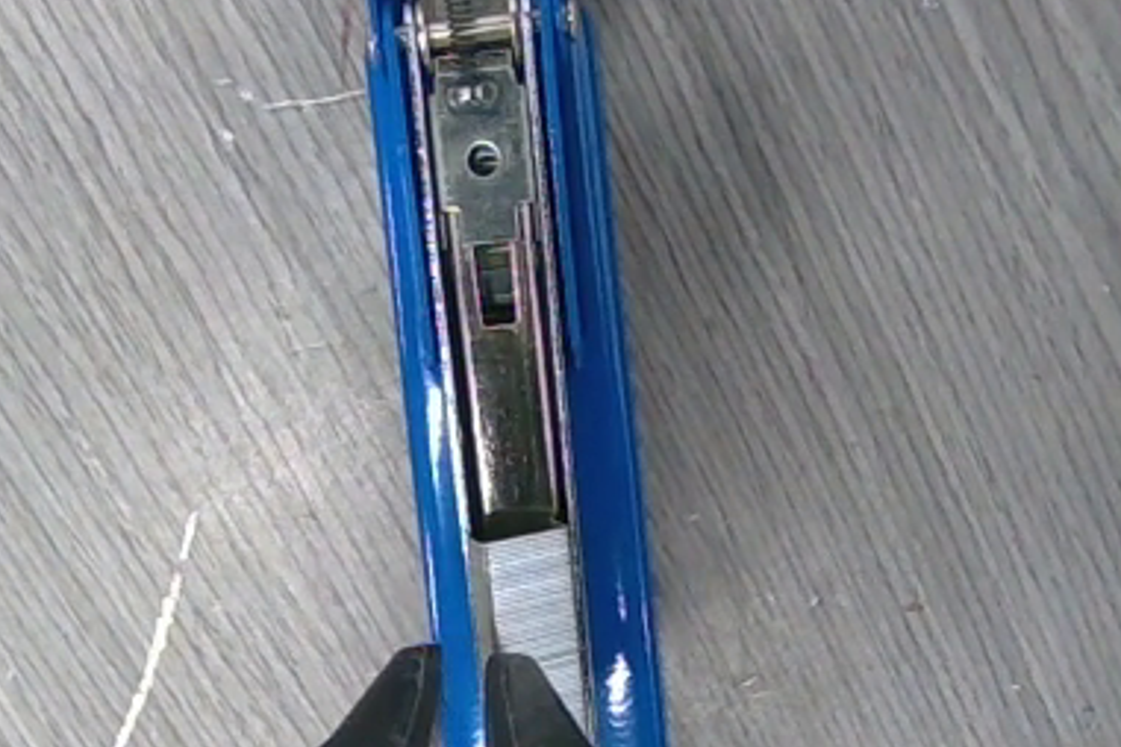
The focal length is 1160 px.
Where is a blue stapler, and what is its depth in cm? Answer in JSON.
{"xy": [484, 54], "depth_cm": 14.1}
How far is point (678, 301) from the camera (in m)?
0.172
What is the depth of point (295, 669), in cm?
19.3
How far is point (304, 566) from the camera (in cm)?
18.8
